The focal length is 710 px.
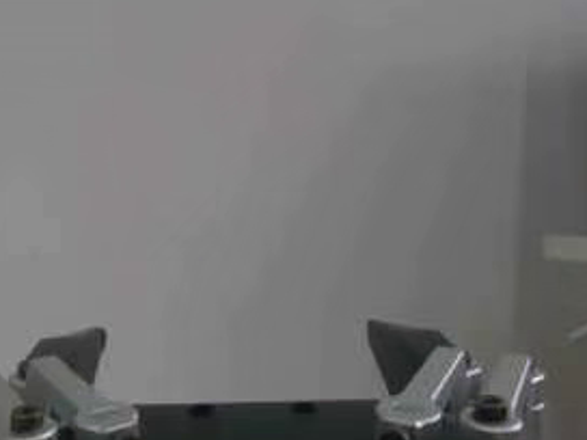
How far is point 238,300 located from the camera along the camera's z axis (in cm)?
57.8

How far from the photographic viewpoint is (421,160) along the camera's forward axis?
63.8cm

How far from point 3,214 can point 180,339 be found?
167mm

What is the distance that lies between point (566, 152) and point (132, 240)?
0.41 meters

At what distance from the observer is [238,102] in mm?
576

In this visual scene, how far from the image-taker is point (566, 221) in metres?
0.69

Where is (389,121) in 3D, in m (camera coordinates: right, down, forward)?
(0.082, -0.086, 0.626)

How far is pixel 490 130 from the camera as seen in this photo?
66.4 centimetres

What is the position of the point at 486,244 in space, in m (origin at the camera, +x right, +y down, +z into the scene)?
(0.171, 0.021, 0.662)

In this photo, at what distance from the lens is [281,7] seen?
0.59 metres

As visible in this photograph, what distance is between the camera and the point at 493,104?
665 mm

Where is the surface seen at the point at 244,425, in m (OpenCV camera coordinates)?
(-0.011, 0.046, 0.163)

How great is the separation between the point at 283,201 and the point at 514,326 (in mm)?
248

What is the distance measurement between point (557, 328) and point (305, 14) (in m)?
0.37

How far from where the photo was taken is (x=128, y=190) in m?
0.54

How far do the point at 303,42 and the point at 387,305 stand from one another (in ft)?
0.77

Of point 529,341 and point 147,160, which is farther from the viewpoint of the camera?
point 529,341

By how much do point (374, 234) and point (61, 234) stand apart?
10.32 inches

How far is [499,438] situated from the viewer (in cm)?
15.6

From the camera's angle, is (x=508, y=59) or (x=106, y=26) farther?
(x=508, y=59)

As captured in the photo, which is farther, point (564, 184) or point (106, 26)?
point (564, 184)
